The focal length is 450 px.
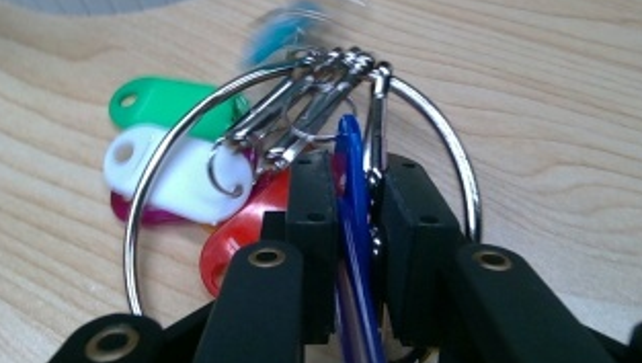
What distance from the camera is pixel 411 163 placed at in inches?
3.95

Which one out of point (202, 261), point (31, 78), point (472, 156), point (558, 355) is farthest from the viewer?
point (31, 78)

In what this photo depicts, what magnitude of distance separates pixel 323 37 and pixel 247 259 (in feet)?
0.352

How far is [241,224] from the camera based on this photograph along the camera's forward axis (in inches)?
3.94

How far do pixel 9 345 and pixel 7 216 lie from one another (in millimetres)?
38

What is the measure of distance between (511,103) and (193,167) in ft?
0.325

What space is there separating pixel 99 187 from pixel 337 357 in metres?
0.088

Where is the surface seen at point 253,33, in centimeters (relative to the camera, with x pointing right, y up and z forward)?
(-2.4, 5.3, 16.0)

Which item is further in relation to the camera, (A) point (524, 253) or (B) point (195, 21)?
(B) point (195, 21)

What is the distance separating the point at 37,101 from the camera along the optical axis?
149 mm

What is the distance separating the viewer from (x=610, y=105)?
0.139 metres

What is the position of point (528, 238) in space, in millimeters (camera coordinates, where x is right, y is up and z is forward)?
(55, -15, 120)

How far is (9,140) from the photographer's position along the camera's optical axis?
0.142 meters

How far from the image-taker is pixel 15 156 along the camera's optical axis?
0.139m

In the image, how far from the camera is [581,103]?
0.140 meters

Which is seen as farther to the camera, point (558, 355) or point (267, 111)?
point (267, 111)

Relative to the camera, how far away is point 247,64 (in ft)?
0.500
